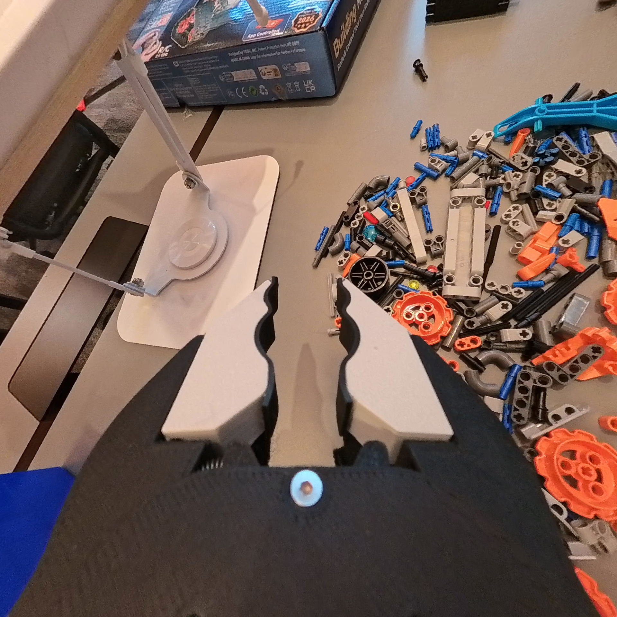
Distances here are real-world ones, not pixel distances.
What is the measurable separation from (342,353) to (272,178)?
20.3cm

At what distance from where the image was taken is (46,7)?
114 mm

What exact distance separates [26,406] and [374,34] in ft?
1.954

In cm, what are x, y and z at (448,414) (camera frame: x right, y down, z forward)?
(3.6, 2.7, 6.6)

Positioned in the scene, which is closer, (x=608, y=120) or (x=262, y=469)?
(x=262, y=469)

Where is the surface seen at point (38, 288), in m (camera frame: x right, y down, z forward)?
(-0.385, -0.029, 0.369)

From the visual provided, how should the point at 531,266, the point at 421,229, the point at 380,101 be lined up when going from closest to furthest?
1. the point at 531,266
2. the point at 421,229
3. the point at 380,101

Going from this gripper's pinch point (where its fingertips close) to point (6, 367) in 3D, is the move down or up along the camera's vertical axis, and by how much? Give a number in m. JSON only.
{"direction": "down", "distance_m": 0.093}

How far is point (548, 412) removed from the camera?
15.0 cm

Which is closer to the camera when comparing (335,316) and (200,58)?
(335,316)

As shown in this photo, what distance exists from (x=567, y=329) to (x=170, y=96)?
0.525 meters

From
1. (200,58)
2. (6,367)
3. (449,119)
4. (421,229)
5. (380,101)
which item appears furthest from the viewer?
(6,367)

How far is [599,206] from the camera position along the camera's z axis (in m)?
0.165

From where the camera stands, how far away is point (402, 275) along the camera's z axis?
0.203 m

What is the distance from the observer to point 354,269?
206mm

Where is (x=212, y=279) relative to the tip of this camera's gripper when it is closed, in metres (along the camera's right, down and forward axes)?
(-0.098, -0.014, 0.114)

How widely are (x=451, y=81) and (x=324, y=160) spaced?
5.37 inches

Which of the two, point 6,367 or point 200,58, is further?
point 6,367

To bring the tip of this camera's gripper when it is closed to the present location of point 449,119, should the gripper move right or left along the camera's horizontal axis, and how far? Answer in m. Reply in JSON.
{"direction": "right", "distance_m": 0.128}

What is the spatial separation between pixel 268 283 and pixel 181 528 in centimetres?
9.5

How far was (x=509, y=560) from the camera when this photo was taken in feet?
0.134

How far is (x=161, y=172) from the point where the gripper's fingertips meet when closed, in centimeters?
33.5

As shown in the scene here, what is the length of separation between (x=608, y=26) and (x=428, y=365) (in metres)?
0.349

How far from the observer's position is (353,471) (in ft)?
0.170

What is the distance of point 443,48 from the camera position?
261 mm

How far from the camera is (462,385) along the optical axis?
7.5 cm

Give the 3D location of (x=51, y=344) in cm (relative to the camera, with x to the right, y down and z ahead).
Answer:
(-32.1, 4.5, 32.4)
